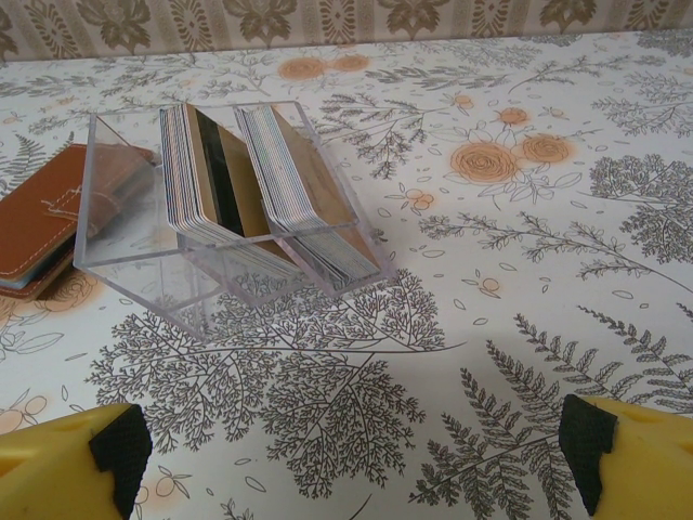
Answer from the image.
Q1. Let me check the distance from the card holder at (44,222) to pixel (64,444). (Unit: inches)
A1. My estimate is 7.3 inches.

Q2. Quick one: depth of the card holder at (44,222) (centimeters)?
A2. About 21.3 centimeters from the camera.

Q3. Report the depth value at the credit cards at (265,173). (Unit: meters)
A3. Estimated at 0.176 meters.

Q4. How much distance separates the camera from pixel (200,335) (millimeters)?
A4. I'd estimate 191 millimeters.

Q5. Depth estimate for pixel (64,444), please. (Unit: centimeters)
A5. Around 7.1 centimeters.

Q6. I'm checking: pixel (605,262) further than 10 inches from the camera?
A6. nope

